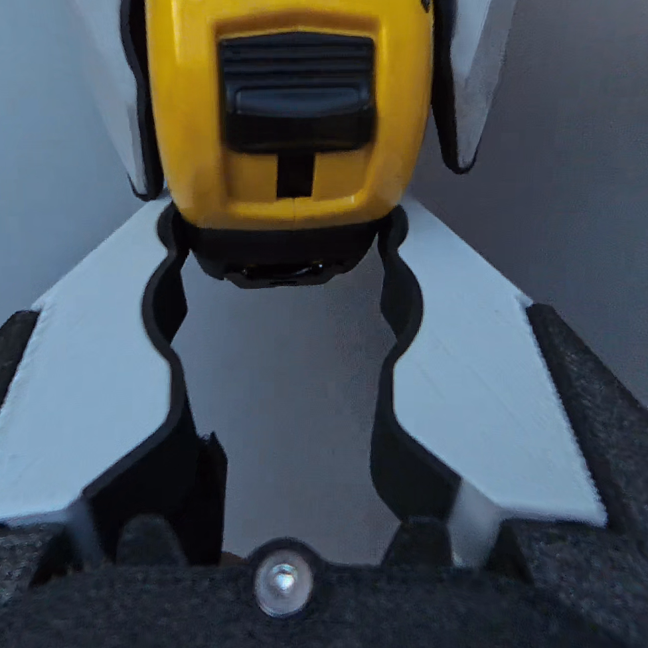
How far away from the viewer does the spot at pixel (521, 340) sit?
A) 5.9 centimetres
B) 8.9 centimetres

B

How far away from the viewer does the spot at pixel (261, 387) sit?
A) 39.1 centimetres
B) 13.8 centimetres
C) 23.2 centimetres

C

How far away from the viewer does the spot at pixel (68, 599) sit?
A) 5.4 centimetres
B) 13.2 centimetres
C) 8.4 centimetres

A

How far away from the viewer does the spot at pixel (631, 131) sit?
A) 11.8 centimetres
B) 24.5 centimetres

B

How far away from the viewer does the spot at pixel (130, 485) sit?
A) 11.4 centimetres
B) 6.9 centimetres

B

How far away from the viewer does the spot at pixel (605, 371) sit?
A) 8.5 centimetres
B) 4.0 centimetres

A

